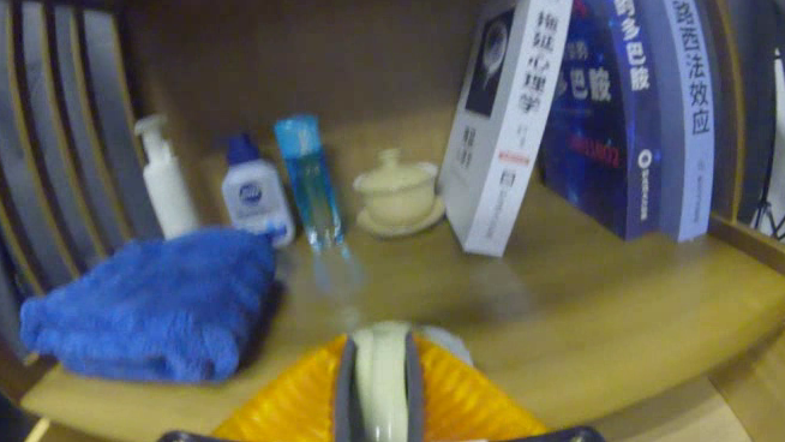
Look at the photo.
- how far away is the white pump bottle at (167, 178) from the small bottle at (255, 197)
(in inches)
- 4.0 in
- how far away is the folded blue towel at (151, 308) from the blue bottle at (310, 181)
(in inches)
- 8.3 in
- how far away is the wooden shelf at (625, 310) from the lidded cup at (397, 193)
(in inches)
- 8.5 in
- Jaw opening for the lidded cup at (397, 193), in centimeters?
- 7.4 cm
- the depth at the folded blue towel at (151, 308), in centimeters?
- 18.6 cm
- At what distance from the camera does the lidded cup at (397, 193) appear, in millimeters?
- 346 mm
